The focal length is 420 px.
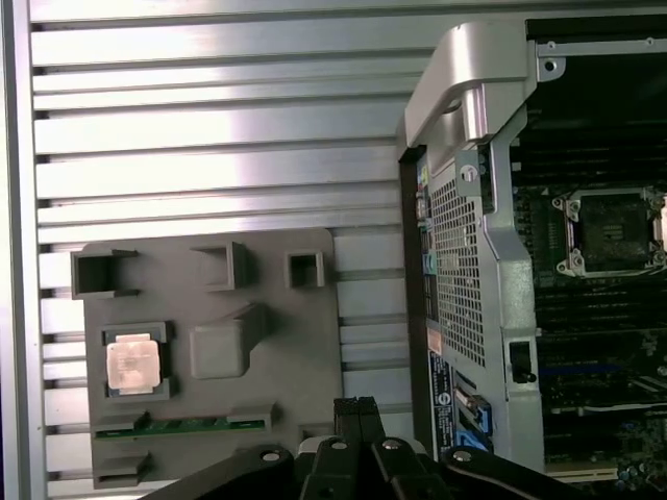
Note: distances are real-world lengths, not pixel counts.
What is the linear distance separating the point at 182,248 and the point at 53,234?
0.12 metres

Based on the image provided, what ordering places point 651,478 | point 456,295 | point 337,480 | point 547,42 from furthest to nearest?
point 651,478, point 456,295, point 547,42, point 337,480

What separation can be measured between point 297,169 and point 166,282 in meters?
0.15

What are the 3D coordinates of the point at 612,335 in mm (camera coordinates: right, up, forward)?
(239, -70, 348)

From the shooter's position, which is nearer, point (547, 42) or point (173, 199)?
point (547, 42)

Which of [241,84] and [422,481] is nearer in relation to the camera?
[422,481]

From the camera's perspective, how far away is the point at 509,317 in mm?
198

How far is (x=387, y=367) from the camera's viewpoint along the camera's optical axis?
1.201 feet

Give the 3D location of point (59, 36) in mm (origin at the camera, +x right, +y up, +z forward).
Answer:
(-245, 196, 369)

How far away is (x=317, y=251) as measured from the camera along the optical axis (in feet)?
1.05

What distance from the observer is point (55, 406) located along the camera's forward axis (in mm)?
358

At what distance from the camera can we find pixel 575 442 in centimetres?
34.3

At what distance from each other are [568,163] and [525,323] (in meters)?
0.22

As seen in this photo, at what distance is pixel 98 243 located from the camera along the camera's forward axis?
0.36 metres

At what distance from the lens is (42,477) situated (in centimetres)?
35.6

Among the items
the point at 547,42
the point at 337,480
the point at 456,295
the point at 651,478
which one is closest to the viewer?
the point at 337,480

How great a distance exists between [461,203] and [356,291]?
14.6 centimetres

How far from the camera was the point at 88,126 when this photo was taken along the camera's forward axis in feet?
1.21

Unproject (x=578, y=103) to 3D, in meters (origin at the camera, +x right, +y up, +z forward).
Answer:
(0.175, 0.107, 0.289)

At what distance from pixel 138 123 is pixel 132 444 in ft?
0.92

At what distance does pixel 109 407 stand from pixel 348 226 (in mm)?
258

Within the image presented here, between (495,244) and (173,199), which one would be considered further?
(173,199)

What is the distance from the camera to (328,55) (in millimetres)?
374
